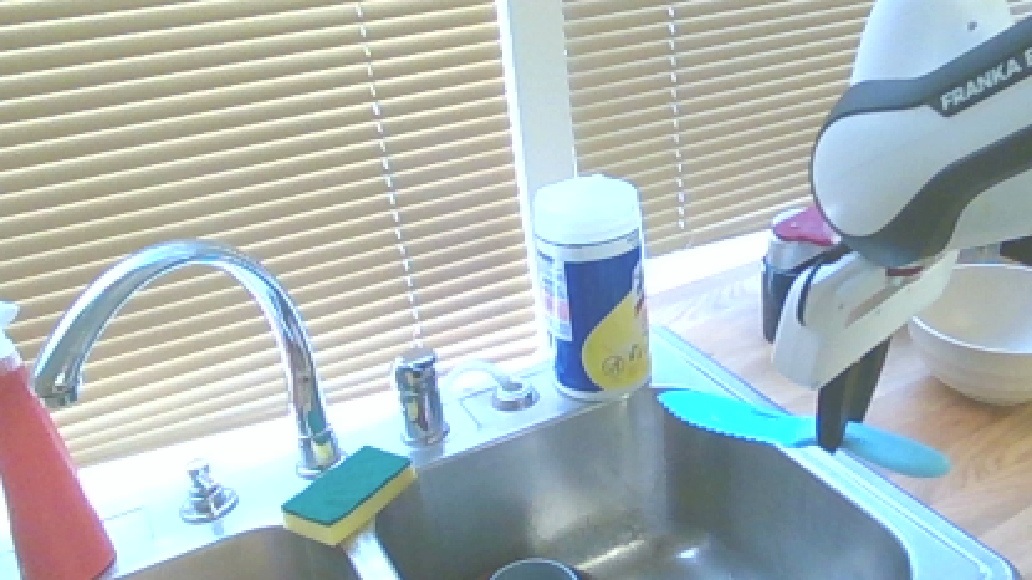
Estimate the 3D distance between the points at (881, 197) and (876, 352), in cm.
25.9
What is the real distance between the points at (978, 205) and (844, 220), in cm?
7.0
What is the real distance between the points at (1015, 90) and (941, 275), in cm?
33.1
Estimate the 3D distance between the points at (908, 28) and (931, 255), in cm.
15.5
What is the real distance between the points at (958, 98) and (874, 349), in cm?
30.4
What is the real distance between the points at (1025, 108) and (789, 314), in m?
0.239
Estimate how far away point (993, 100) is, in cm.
45.5
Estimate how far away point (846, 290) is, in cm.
63.9
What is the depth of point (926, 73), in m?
0.595
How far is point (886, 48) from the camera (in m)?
0.603
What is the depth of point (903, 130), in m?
0.495
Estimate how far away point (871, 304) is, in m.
0.683
